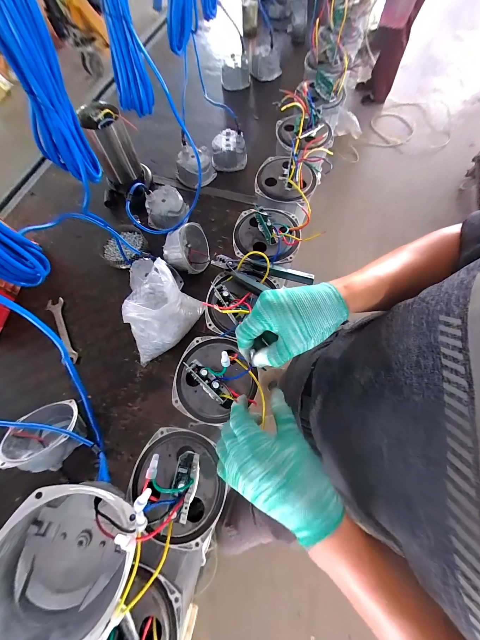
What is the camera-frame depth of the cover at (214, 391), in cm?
33.9
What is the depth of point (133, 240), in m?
0.655
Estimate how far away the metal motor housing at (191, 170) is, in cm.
77.8
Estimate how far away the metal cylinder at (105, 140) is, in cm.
68.1
